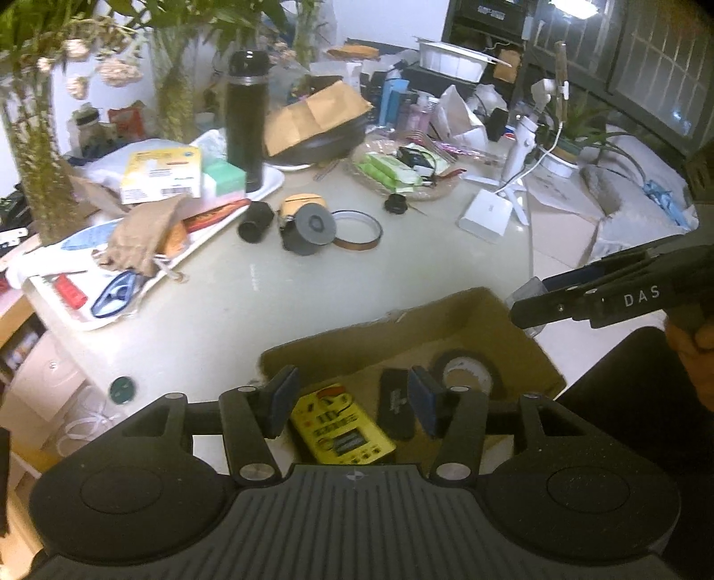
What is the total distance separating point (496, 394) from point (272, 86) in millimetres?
811

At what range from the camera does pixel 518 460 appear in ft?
0.198

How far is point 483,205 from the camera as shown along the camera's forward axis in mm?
571

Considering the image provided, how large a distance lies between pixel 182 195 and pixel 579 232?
1479 millimetres

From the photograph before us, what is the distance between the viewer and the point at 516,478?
0.180 feet

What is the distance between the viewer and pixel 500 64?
1078mm

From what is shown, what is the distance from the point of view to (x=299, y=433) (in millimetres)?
230

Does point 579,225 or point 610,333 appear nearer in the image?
point 610,333

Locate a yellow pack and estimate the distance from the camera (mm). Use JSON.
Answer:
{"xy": [344, 428], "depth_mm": 234}

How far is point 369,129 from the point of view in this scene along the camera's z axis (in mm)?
794

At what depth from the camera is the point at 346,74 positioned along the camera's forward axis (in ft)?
2.236

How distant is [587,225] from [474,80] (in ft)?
2.694

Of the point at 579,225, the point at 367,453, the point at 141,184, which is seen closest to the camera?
the point at 367,453

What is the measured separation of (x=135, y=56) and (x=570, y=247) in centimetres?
158.8

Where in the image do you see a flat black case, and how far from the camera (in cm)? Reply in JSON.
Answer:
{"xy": [395, 402], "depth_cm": 29.7}

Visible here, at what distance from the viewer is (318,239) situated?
1.315 ft

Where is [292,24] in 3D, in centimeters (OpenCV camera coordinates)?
(-16.2, -71.8, 64.2)

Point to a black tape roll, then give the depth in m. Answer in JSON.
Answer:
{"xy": [469, 375], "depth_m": 0.319}

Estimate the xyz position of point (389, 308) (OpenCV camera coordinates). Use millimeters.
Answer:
(42, 13, 390)

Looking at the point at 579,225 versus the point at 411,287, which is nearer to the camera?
the point at 411,287

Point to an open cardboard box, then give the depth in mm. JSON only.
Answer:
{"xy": [451, 321], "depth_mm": 338}
